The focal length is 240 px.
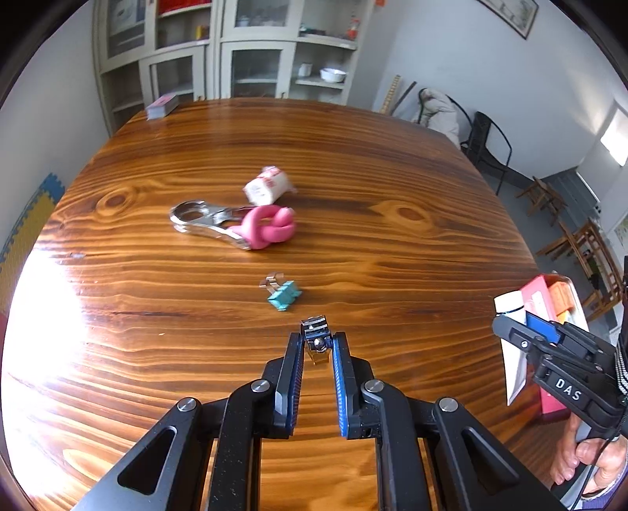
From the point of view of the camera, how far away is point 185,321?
20.2cm

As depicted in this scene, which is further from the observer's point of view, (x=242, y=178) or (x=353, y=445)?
(x=242, y=178)

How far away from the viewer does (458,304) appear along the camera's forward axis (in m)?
0.268

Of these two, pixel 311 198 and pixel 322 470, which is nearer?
pixel 322 470

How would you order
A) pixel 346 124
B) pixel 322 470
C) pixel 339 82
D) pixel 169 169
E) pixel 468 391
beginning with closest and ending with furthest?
pixel 322 470 < pixel 468 391 < pixel 169 169 < pixel 346 124 < pixel 339 82

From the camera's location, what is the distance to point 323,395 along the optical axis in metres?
0.192

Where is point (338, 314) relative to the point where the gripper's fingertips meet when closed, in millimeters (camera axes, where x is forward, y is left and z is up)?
(105, -20, -2)

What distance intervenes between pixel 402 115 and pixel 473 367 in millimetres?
2142

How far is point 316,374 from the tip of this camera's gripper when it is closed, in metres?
0.087

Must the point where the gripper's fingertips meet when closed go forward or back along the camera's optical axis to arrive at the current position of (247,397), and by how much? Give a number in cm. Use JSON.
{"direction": "back", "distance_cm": 6.4}

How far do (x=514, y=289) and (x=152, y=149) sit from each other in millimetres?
701

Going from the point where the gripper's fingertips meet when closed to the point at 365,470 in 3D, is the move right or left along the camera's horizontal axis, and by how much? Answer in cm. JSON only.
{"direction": "right", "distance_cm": 4.2}

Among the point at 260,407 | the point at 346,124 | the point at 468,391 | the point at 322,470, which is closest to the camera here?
the point at 260,407

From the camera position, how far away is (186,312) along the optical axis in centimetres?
20.6

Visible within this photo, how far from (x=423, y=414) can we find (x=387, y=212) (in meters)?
0.306

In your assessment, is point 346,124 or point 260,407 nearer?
point 260,407

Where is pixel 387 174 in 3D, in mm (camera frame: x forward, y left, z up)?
(386, -121, 179)

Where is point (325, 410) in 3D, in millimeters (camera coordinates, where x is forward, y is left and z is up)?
(186, -7, -114)

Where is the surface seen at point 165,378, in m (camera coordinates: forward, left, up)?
(0.171, 0.135, -0.090)

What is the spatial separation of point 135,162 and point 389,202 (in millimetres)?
453

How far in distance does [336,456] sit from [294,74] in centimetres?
184.7

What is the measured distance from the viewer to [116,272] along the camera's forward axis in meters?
0.209

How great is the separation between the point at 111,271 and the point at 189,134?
0.323 metres

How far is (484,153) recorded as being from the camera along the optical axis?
5.550ft

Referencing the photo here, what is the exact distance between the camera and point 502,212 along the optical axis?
1.425 feet

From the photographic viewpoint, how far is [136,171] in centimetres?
29.9

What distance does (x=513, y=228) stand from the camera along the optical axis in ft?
1.349
